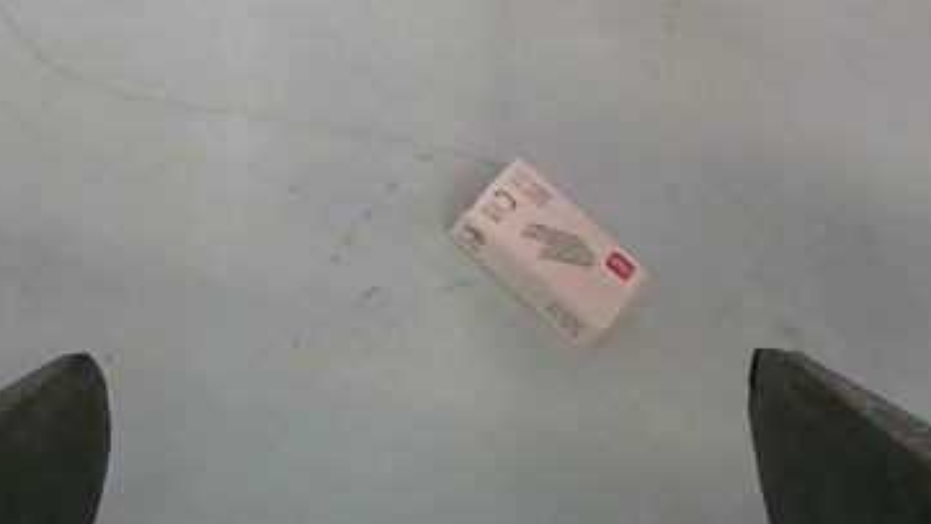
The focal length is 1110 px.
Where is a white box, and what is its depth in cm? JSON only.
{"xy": [527, 233], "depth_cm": 33.0}
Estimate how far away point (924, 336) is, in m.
0.403
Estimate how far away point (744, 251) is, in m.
0.390
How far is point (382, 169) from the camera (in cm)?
34.6
